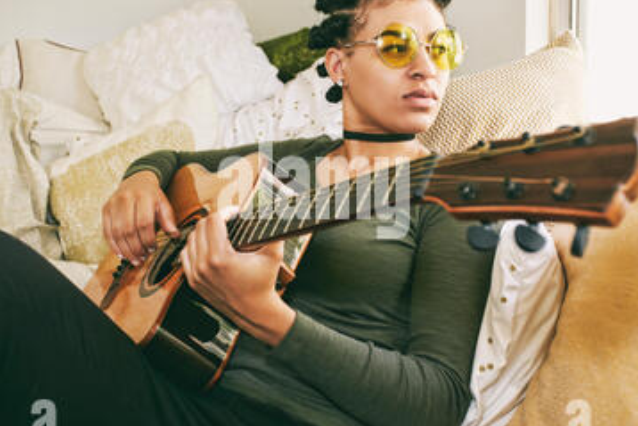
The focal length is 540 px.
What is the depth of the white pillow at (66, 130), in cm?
161.7
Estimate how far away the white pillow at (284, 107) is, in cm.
166.7
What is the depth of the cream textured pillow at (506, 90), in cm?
119.8
